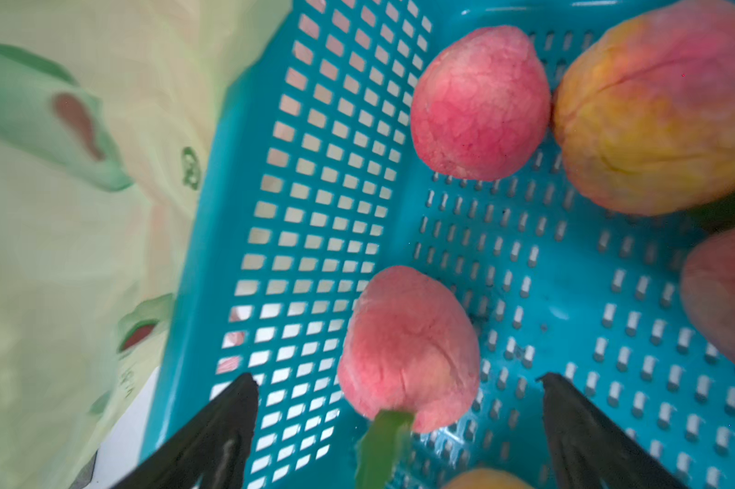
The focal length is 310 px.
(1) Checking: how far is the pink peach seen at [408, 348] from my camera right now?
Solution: Approx. 12.4 centimetres
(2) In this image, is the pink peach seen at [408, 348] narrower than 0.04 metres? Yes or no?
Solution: No
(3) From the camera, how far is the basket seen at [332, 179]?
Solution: Approx. 15.4 centimetres
